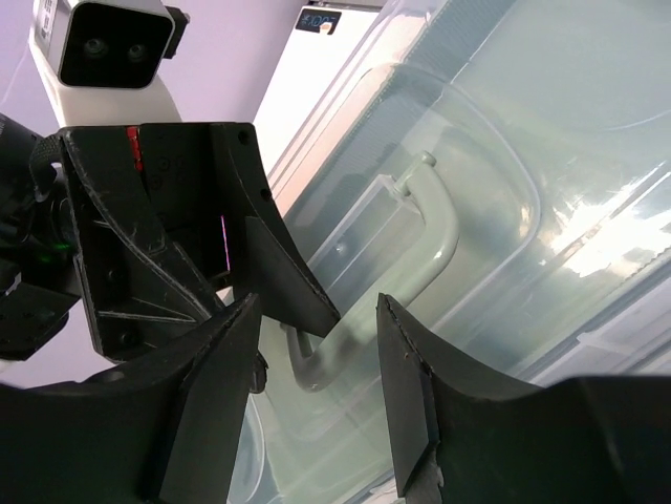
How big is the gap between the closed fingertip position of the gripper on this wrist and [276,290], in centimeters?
7.0

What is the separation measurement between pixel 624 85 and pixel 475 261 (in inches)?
4.28

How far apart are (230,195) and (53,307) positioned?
0.14 m

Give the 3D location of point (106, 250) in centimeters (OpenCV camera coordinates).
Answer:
(-9.9, -0.3, 17.6)

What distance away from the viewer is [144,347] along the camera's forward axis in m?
0.19

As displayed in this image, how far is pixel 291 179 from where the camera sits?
269 mm

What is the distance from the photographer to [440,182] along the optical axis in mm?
176

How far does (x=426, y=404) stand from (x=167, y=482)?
0.05m

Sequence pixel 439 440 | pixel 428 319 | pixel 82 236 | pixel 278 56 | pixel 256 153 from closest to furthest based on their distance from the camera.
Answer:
pixel 439 440
pixel 82 236
pixel 256 153
pixel 428 319
pixel 278 56

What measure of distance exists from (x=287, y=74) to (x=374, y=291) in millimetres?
586

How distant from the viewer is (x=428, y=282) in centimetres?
16.7

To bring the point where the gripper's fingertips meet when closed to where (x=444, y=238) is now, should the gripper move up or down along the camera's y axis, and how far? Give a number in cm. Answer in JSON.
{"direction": "up", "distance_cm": 2.4}

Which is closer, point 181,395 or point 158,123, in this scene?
point 181,395

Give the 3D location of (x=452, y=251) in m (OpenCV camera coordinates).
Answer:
(0.046, -0.003, 0.162)

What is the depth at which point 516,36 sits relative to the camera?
0.759ft

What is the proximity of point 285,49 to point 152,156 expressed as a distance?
0.57 m

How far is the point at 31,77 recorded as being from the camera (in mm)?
540

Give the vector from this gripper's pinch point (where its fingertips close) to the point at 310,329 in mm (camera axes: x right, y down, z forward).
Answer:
(-6, 19, 56)

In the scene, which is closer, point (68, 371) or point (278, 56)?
point (278, 56)

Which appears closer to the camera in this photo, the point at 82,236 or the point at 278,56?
the point at 82,236

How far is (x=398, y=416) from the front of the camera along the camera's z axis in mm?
103

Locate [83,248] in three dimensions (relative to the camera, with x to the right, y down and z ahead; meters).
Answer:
(-0.105, -0.004, 0.169)

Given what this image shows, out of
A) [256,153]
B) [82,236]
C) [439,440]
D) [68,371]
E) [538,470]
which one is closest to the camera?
[538,470]

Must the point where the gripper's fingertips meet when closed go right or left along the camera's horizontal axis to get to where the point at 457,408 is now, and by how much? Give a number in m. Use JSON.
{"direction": "right", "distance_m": 0.023}

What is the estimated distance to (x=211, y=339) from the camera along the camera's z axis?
0.10m

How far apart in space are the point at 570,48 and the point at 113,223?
0.23 meters

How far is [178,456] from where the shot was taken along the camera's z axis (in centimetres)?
7.3
